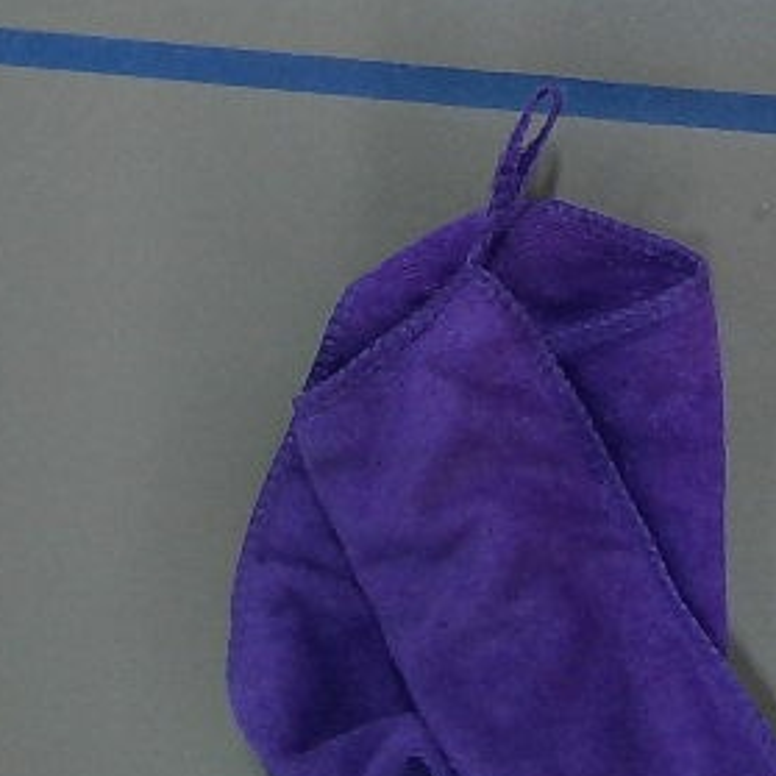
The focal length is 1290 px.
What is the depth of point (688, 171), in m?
0.336
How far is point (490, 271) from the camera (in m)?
0.331
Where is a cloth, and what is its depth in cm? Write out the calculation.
Position in the image: (513, 744)
Opposite edges: (232, 615), (722, 508)
Size in pixels = √((722 - 232)² + (615 - 508)²) = 502 px
True size ≈ 12.8 cm
Distance from the camera = focal length · true size / size in pixels = 1290 · 12.8 / 502 = 32.9 cm
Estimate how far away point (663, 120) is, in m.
0.337
